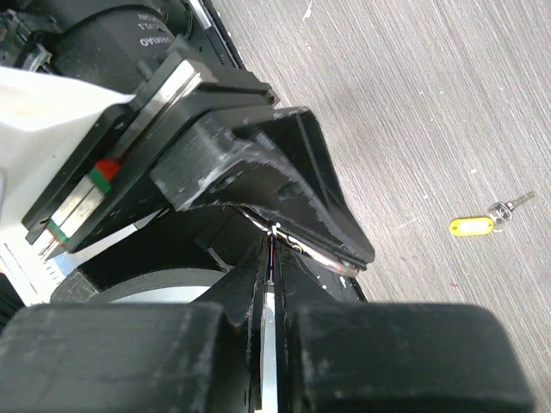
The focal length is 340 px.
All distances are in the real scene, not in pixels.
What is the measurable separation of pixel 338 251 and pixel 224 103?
0.299 feet

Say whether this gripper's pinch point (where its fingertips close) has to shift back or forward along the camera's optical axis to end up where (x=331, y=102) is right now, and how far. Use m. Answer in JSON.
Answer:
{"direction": "forward", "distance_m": 0.276}

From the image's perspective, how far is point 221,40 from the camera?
43.8cm

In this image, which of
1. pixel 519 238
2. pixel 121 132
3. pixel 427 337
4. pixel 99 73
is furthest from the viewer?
pixel 519 238

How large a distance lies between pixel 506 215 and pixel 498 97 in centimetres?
14.0

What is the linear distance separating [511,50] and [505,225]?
20.2 cm

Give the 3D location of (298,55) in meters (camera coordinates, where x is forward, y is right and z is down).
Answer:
(0.422, 0.027, -0.189)

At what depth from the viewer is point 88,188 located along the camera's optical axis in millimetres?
92

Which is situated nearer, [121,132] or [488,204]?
[121,132]

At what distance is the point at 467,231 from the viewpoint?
41.9cm

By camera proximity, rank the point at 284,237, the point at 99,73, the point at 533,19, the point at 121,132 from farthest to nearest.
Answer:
the point at 533,19
the point at 284,237
the point at 99,73
the point at 121,132

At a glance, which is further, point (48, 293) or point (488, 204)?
point (48, 293)

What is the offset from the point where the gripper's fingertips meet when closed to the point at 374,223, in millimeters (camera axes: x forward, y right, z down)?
(299, 132, 5)

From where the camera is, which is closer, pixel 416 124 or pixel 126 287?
pixel 126 287

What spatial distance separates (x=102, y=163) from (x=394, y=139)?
388 millimetres

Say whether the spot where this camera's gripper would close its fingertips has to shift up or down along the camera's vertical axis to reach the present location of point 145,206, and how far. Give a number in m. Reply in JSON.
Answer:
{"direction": "up", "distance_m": 0.018}

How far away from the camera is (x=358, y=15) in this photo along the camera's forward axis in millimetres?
395

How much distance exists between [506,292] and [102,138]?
0.500m

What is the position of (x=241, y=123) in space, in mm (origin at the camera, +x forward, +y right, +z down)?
(90, -9, -22)

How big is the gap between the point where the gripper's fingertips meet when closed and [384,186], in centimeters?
32.1

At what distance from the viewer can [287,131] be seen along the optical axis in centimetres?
14.2

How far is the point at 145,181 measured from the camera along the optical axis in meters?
0.091

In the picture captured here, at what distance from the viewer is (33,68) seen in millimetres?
109

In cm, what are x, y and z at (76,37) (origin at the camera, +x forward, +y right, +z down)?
(10.9, -6.5, -5.5)

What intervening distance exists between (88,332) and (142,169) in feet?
0.194

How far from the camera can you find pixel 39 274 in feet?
2.013

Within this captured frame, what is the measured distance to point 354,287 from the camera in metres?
0.478
